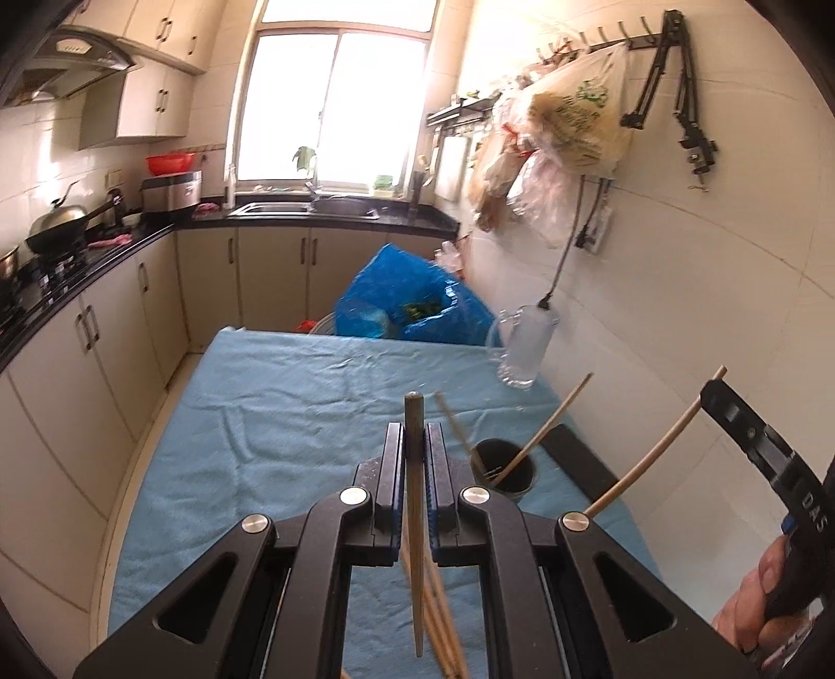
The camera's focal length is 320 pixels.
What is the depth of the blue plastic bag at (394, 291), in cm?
91.6
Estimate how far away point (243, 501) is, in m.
0.32
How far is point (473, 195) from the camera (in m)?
1.08
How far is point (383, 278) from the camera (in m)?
0.87
